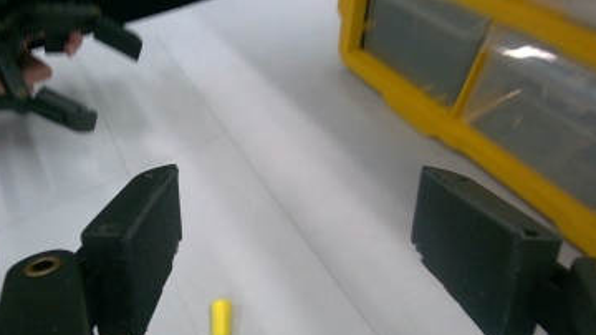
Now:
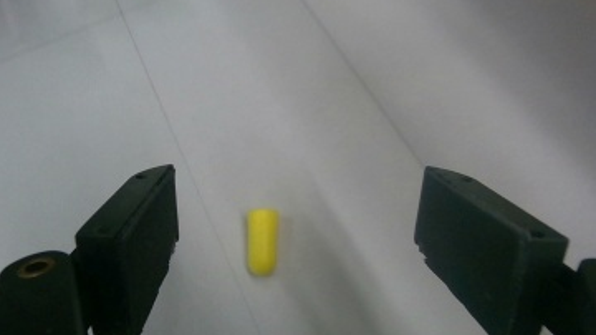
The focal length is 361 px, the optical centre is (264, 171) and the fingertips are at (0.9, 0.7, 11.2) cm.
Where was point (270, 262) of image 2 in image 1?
out of view
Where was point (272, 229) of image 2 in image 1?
[227, 313]
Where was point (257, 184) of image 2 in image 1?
[218, 284]
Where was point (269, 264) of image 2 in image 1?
out of view
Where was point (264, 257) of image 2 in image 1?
[222, 332]
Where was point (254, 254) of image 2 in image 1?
[215, 330]
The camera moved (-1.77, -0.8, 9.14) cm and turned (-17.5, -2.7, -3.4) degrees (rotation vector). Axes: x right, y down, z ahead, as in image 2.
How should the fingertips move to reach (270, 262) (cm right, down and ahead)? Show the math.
In image 1: out of view, so can't triangulate
Depth: about 13.6 cm
Right of the camera = (x - centre x) * depth / focal length = (270 - 264) * 13.6 / 361 = 0.2 cm
Down from the camera = (y - centre y) * depth / focal length = (262 - 171) * 13.6 / 361 = 3.4 cm
From the fingertips = (right, down, depth) - fingertips = (0.2, 3.4, 13.6) - (0.9, 0.7, 11.2) = (-0.7, 2.7, 2.4) cm
Between the fingers? no
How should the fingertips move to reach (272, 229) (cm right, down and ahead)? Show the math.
In image 1: (227, 313)
Lens distortion: small
Without the rotation = (227, 313) rotated by (17.5, 2.7, 3.4) degrees = (241, 194)
Disparity in y = 194 - 229 = -35 px
Pixels from centre = 194 - 171 = 23 px
Depth = (focal length * move down - pixels from centre * move ahead) / disparity = (361 * (-0.8) - 23 * 9.14) / (-35) = (-288.8 - 210.22) / (-35) = -499.02 / (-35) = 14.3 cm
Right of the camera = (x - centre x) * depth / focal length = (272 - 264) * 14.3 / 361 = 0.3 cm
Down from the camera = (y - centre y) * depth / focal length = (229 - 171) * 14.3 / 361 = 2.3 cm
From the fingertips = (right, down, depth) - fingertips = (0.3, 2.3, 14.3) - (0.9, 0.7, 11.2) = (-0.6, 1.6, 3.1) cm
Between the fingers? no
